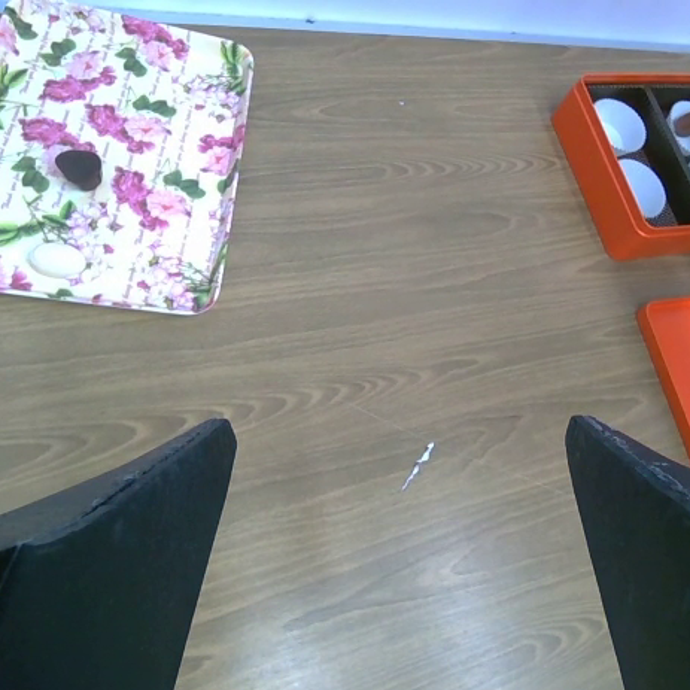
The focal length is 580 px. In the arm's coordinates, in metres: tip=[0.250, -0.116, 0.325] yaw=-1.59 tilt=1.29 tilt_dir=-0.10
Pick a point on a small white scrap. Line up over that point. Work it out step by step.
Small white scrap: pixel (431, 446)
Going straight down, the gripper lands at: (288, 545)
Error right in the picture: about 0.111 m
Error up in the picture: about 0.081 m
Picture right, in the arm's axes = (cos(yaw), sin(yaw)) = (cos(-1.59), sin(-1.59)) = (-0.019, -1.000)
Picture up, in the arm's axes = (-sin(yaw), cos(yaw)) = (1.000, -0.019)
Move = error right * picture right + error up * picture up = 0.111 * (-0.019, -1.000) + 0.081 * (1.000, -0.019) = (0.079, -0.113) m
Target = tip + move = (0.250, -0.116) + (0.079, -0.113) = (0.329, -0.229) m
Length of the move = sqrt(0.079^2 + (-0.113)^2) = 0.138 m
Lined up before moving (within 0.02 m)? 0.138 >= 0.02, so no
